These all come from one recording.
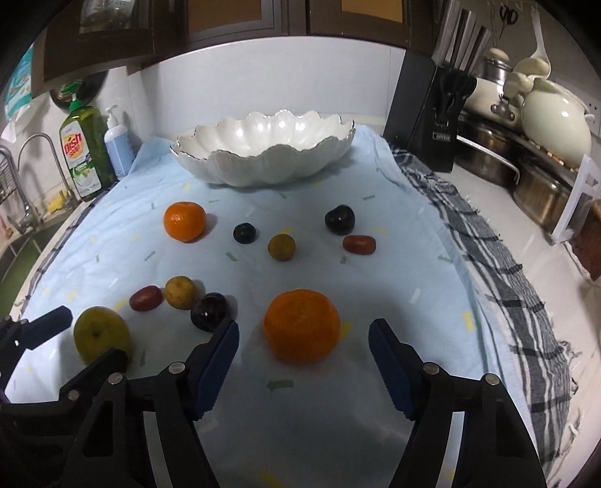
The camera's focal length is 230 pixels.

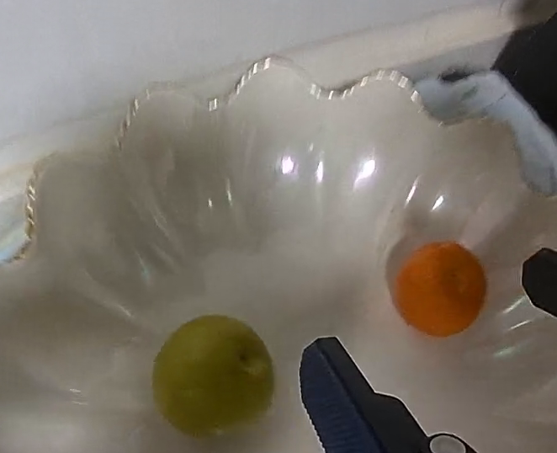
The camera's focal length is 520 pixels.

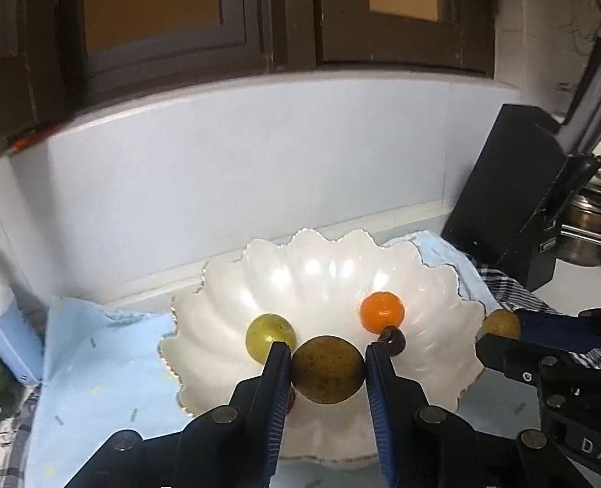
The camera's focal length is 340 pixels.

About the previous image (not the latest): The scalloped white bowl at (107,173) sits 0.214 m from the camera.
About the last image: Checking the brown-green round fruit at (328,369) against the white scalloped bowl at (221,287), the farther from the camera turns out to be the white scalloped bowl.
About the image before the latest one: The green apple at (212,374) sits 0.178 m from the camera.
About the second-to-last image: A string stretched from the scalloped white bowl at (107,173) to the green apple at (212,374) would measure 0.098 m.
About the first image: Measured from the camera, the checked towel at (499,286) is 0.163 m away.
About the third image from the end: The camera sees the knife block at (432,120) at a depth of 0.296 m.
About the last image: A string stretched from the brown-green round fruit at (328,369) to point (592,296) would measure 0.472 m.
